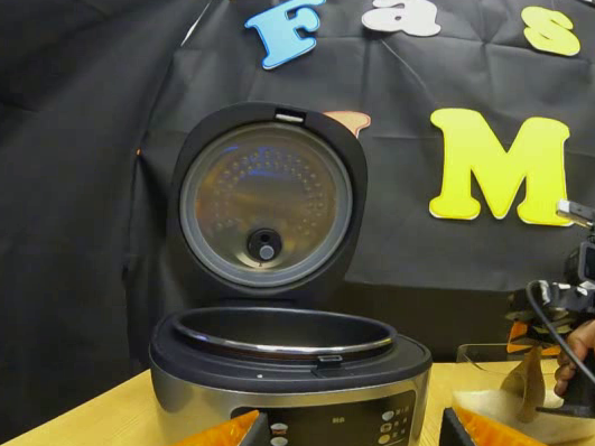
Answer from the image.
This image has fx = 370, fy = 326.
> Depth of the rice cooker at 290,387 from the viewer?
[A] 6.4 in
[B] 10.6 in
[A] 6.4 in
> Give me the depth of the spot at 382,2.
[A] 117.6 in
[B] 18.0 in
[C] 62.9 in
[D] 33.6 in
[D] 33.6 in
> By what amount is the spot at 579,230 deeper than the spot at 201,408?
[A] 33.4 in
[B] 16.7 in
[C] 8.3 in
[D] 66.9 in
[B] 16.7 in
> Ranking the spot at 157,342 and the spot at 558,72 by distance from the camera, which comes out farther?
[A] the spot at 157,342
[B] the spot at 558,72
[B] the spot at 558,72
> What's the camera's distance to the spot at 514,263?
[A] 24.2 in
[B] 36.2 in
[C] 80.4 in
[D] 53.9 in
[A] 24.2 in
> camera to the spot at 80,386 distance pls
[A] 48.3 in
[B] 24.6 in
[B] 24.6 in
